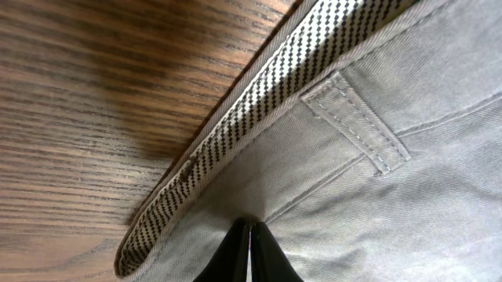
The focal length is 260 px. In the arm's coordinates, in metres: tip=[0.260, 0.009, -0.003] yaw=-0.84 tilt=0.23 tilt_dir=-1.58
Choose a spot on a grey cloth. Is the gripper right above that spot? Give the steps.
Grey cloth: at (365, 172)
Going straight down, the gripper lands at: (249, 229)
Offset right in the picture ≈ 0.041 m
Offset up in the picture ≈ 0.023 m
Picture right, in the arm's axes = (cos(yaw), sin(yaw)) = (cos(-0.84), sin(-0.84)) = (0.667, -0.745)
Picture up, in the arm's axes = (-sin(yaw), cos(yaw)) = (0.745, 0.667)
Move = offset right × picture right + offset up × picture up = 0.041 × (0.667, -0.745) + 0.023 × (0.745, 0.667) = (0.044, -0.015) m
Goal = tip + move = (0.260, 0.009) + (0.044, -0.015) = (0.304, -0.006) m
Length of the move = √(0.044² + (-0.015)²) = 0.046 m
Lined up (within 0.02 m)? 0.046 ≥ 0.02, so no
